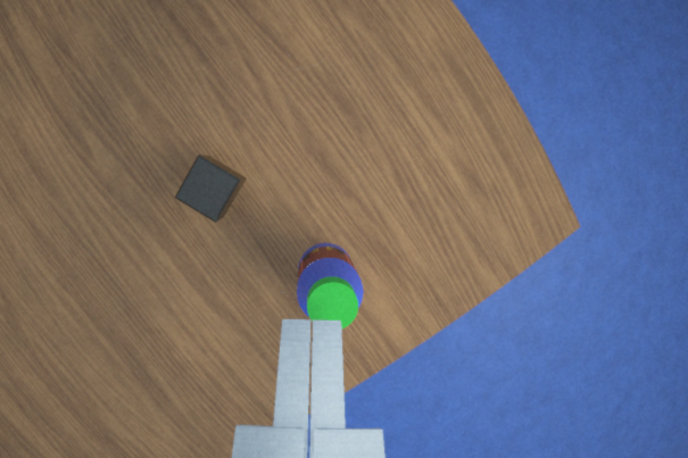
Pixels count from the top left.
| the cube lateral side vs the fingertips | Left. |
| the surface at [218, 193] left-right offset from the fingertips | Left by 7 centimetres. |
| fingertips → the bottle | 8 centimetres. |
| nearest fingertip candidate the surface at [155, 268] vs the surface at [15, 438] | The surface at [155, 268]. |
